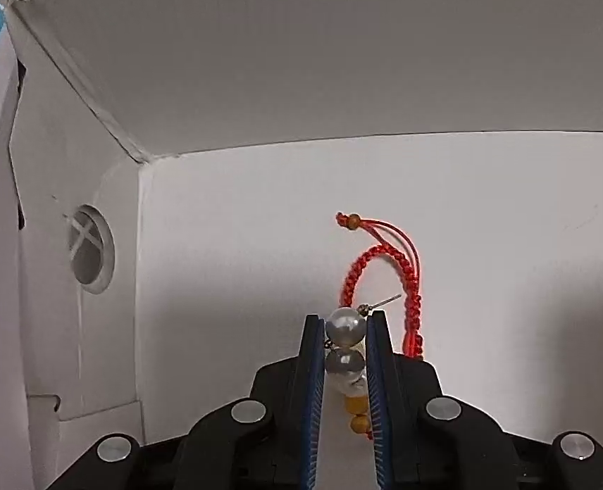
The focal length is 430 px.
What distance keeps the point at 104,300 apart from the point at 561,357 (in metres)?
0.197

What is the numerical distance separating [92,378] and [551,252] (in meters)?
0.203

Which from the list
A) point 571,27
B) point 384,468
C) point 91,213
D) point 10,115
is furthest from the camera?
point 91,213

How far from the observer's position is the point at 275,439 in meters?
0.072

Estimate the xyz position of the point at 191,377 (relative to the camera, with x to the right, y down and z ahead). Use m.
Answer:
(-0.048, 0.057, 0.176)

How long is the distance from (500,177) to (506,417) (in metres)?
0.112

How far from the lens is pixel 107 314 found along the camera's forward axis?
160 millimetres

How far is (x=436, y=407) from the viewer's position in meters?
0.072

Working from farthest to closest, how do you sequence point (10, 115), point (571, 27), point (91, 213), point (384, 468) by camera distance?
point (91, 213), point (571, 27), point (10, 115), point (384, 468)

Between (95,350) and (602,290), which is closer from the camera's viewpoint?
(95,350)

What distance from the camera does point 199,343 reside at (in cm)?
18.0

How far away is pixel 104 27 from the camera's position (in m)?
0.115

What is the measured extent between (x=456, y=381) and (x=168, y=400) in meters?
0.123

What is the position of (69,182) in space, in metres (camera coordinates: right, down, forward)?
(-0.084, -0.021, 0.139)

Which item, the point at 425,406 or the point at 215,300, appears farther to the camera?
the point at 215,300

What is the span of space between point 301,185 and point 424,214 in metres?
0.057

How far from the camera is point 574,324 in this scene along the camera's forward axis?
17.0cm

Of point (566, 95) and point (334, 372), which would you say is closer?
point (334, 372)

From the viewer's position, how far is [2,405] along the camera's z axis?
8.6cm

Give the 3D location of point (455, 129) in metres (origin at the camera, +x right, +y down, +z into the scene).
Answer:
(0.074, -0.056, 0.195)

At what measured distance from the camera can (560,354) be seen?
167mm

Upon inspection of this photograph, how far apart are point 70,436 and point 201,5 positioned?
14.1 centimetres

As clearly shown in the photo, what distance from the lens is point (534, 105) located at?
174 millimetres
